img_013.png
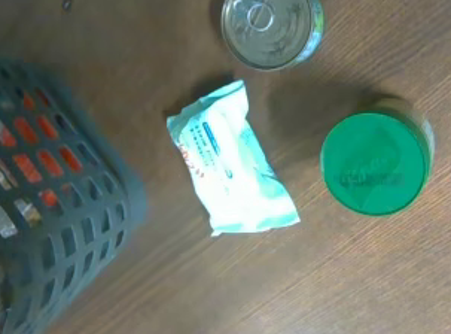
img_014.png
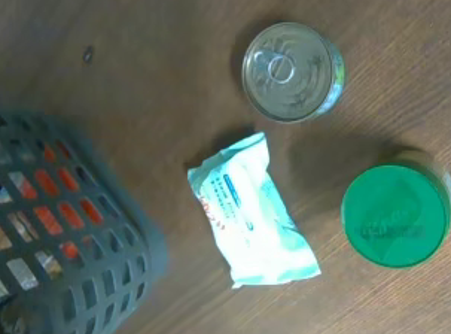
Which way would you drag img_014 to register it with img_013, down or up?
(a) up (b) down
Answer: a
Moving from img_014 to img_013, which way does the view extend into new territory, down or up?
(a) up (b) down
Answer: b
